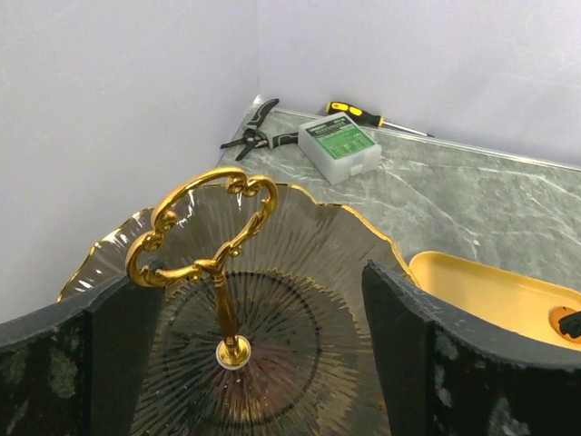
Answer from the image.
### With the camera held level facing north, which way from centre lies the gold handle at pixel (203, 228), east or west?
west

### The gold handle at pixel (203, 228) would fall on which page of a book spread, right or left, if the image is printed mirrored?
right

